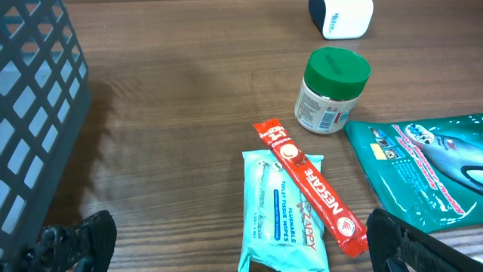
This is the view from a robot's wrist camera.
For the red stick packet at <346, 227> versus the green-lidded jar at <337, 70> in the camera frame, the vertical direction is down.
The way the green-lidded jar at <337, 70> must go, vertically in the frame, to land at the mint wipes packet at <284, 245> is down.
